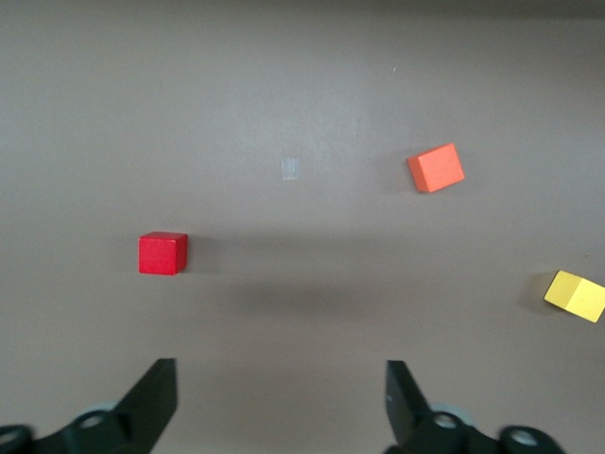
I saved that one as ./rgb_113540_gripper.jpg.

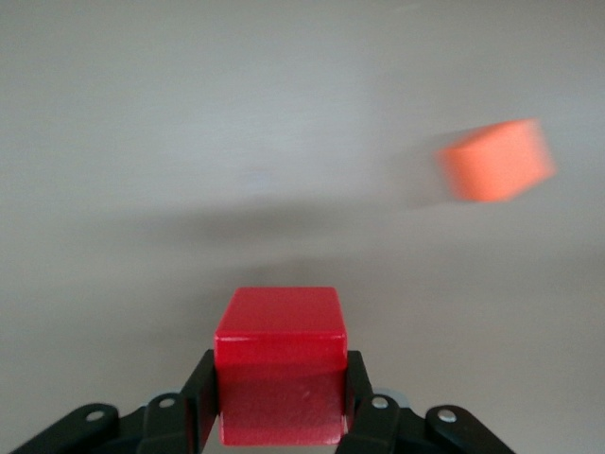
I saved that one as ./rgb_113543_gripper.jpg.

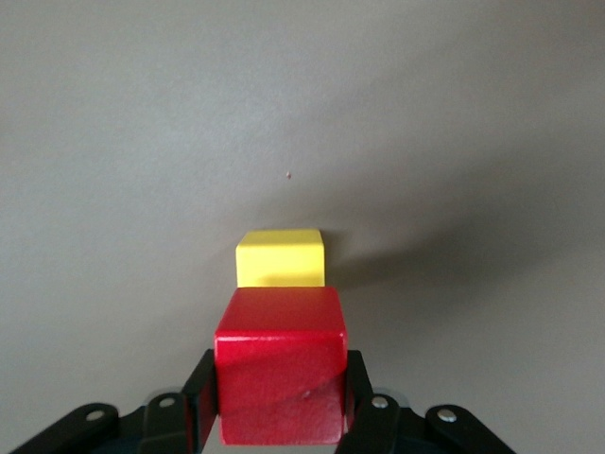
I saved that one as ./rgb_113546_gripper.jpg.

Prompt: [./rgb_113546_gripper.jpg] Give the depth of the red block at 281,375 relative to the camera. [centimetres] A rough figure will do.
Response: Around 14 centimeters.

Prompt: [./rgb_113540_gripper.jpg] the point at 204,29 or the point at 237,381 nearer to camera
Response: The point at 204,29, by the look of it.

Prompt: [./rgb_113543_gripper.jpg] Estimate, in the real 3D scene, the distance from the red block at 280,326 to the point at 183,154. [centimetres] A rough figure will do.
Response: My estimate is 20 centimeters.

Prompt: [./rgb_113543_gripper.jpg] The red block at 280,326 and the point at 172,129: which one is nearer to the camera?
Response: I'd say the red block at 280,326.

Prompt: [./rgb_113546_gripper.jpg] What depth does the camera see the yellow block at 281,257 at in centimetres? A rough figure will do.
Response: Around 19 centimeters.

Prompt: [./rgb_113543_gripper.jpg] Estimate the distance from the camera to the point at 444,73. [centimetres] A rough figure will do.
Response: Roughly 30 centimeters from the viewpoint.

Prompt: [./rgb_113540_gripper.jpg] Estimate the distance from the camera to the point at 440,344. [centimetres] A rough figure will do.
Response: 55 centimeters or so.

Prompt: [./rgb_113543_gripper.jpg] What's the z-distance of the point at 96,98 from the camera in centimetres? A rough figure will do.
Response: I'd say 28 centimeters.

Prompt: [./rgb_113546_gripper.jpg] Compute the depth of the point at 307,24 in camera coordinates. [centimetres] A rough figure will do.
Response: It's 21 centimeters away.

